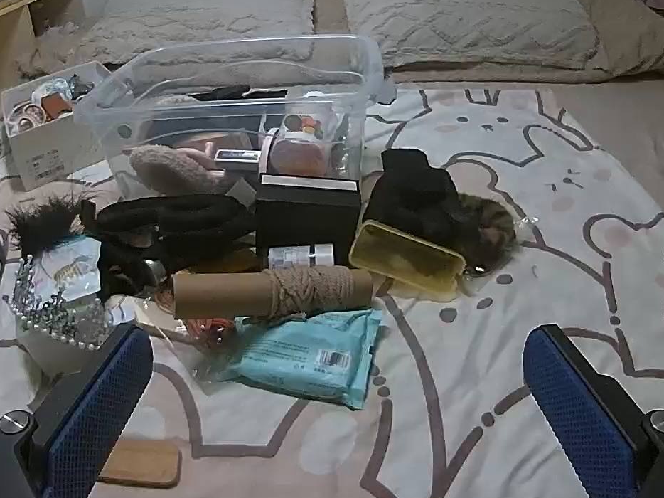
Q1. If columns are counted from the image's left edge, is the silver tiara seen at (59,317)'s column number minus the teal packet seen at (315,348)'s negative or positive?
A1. negative

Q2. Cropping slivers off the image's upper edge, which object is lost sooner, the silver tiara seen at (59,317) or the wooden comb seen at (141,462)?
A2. the silver tiara

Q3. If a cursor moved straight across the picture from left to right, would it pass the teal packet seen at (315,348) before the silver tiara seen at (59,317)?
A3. no

